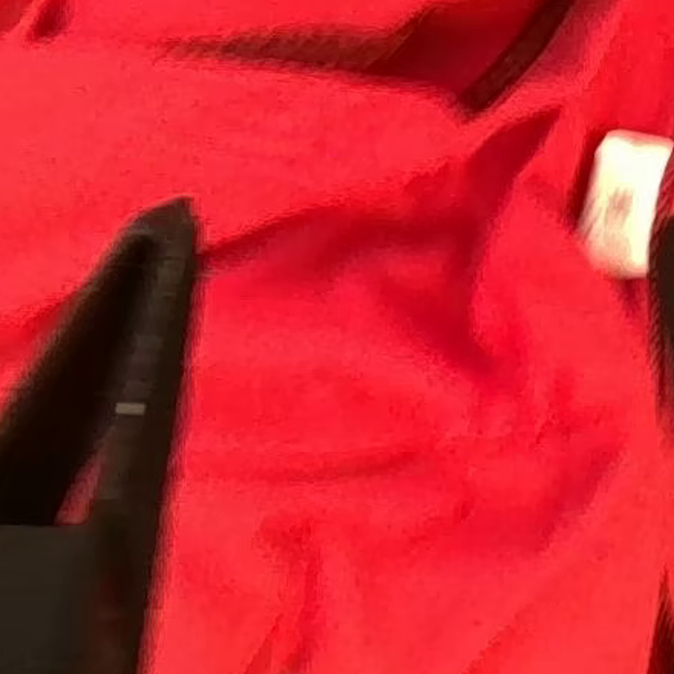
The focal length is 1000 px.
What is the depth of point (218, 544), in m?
0.194
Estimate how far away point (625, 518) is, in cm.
20.0
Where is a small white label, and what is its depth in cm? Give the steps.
Location: (627, 199)
Edges: (607, 272), (636, 133)
Apparent size = sqrt((636 - 607)**2 + (272 - 133)**2) = 142 px
Actual size ~ 2.8 cm
Depth = focal length * actual size / apparent size = 1000 * 2.8 / 142 = 19.7 cm
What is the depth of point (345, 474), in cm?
19.9
